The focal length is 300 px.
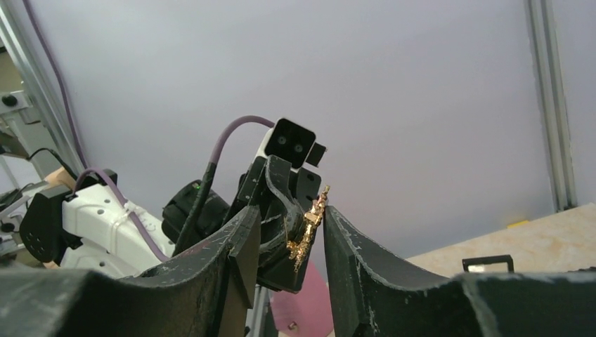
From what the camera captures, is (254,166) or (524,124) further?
(524,124)

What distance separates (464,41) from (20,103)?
36.49 inches

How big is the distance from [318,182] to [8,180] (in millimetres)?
1897

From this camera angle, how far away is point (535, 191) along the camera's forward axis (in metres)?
0.705

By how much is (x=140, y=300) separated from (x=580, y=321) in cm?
5.2

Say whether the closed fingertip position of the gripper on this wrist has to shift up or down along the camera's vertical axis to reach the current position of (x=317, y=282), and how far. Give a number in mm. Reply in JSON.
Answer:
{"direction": "down", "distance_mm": 184}

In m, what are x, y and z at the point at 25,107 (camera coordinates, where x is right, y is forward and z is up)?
(-0.567, 0.624, 0.132)

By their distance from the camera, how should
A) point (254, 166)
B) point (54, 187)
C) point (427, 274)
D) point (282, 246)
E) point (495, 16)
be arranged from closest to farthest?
point (427, 274) < point (282, 246) < point (254, 166) < point (54, 187) < point (495, 16)

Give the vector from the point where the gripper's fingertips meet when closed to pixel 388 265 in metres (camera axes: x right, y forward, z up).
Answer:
(0.027, -0.071, -0.004)

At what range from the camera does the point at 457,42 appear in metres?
0.629

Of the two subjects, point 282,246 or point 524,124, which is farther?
point 524,124

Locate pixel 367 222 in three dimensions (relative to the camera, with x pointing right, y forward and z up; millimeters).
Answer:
(164, 717, -124)

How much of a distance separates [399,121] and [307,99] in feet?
0.680

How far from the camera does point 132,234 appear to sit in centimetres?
35.5

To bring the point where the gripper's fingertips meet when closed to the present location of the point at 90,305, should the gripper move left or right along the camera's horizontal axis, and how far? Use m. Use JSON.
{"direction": "left", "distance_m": 0.018}

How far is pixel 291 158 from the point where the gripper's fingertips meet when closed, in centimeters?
15.2

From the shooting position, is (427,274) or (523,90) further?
(523,90)

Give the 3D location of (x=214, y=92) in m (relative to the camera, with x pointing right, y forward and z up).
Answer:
(-0.180, 0.646, 0.167)

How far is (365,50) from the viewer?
0.631m

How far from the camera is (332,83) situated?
0.645m

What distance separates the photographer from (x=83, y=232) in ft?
1.220

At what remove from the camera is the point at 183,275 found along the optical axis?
6.6 centimetres

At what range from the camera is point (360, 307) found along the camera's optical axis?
64 millimetres

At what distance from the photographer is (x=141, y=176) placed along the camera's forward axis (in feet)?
2.248

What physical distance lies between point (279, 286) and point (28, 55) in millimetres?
732

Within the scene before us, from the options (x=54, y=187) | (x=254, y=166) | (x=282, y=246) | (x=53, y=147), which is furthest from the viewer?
(x=53, y=147)

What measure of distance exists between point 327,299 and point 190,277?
21.04 inches
